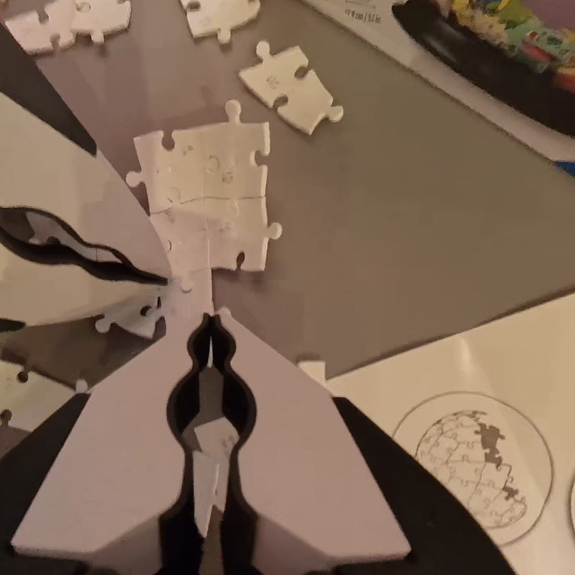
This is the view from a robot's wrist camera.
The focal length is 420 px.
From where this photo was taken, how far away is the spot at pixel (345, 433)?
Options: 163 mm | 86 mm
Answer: 86 mm
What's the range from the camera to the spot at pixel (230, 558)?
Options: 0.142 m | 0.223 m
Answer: 0.142 m
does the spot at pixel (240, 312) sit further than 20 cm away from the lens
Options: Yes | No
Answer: No
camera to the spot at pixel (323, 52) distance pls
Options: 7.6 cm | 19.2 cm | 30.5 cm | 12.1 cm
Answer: 19.2 cm
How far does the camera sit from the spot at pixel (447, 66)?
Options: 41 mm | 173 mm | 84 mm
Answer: 173 mm
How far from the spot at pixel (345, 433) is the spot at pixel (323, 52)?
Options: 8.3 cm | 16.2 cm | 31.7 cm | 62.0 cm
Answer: 16.2 cm
